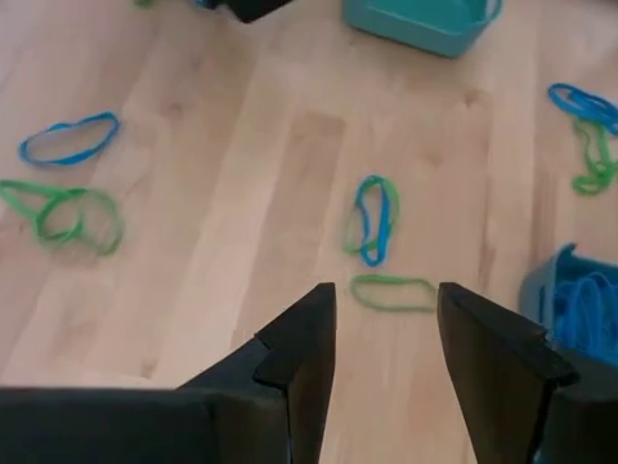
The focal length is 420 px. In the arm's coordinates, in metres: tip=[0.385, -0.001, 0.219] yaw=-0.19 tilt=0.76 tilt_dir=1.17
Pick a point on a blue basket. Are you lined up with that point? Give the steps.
Blue basket: at (402, 21)
Where the gripper would land, going straight down: (306, 373)
Gap right in the image ≈ 0.072 m
Gap up in the image ≈ 0.314 m
Image right, in the arm's axes = (cos(yaw), sin(yaw)) = (cos(-0.19), sin(-0.19)) = (0.982, -0.189)
Image up, in the arm's axes = (-sin(yaw), cos(yaw)) = (0.189, 0.982)
Move = gap right * image right + gap up * image up = 0.072 * (0.982, -0.189) + 0.314 * (0.189, 0.982) = (0.130, 0.295) m
New position = tip + move = (0.385, -0.001) + (0.130, 0.295) = (0.515, 0.294) m
Distance to move = sqrt(0.130^2 + 0.295^2) = 0.322 m
Lined up (within 0.02 m)? 0.322 >= 0.02, so no
